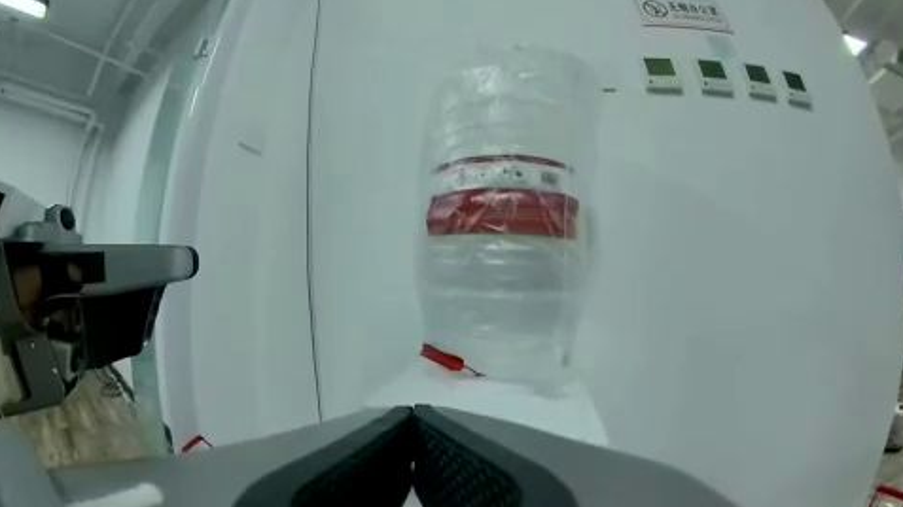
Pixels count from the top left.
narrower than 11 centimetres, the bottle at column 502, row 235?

No.

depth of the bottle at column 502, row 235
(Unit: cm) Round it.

Approximately 34 centimetres.

